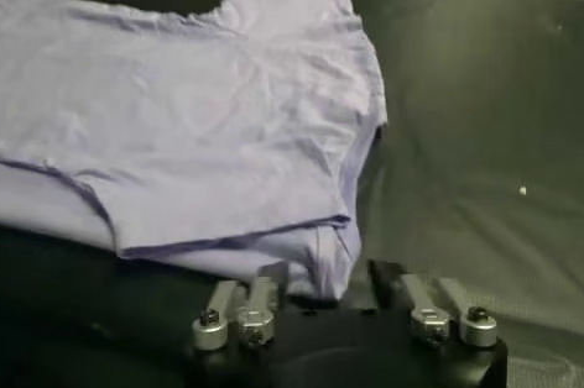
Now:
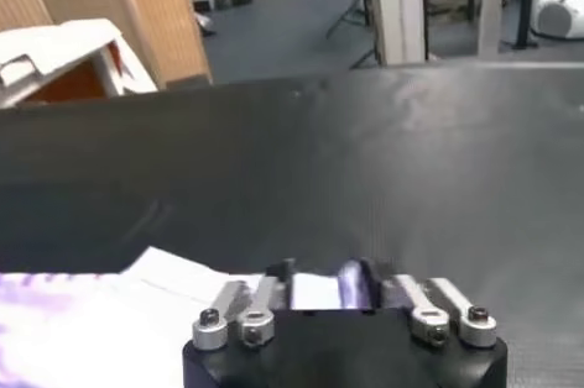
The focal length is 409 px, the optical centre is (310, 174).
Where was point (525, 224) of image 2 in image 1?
[488, 91]
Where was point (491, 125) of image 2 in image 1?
[489, 27]
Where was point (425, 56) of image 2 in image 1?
out of view
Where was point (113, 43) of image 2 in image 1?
out of view
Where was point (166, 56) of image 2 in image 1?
out of view
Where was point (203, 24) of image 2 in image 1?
out of view
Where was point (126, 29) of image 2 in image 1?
out of view
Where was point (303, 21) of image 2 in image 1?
out of view
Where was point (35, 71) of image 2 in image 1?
out of view
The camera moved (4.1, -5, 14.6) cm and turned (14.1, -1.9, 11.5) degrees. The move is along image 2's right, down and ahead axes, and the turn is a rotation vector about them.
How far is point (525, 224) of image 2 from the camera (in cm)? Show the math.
In image 1: (488, 91)
Lens distortion: small
With the camera's turn undone = (488, 91) rotated by (-14.1, 1.9, -11.5) degrees = (489, 157)
Shift in y = 157 - 224 = -67 px
Pixels from centre = 157 - 174 = -17 px
Depth = (focal length · move down - pixels from centre · move ahead) / shift = (409 · (-5) - (-17) · 14.6) / (-67) = (-2045 - (-248.2)) / (-67) = -1796.8 / (-67) = 26.8 cm
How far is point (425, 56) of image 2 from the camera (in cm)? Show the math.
In image 1: out of view, so can't triangulate
Estimated depth ≈ 118.8 cm
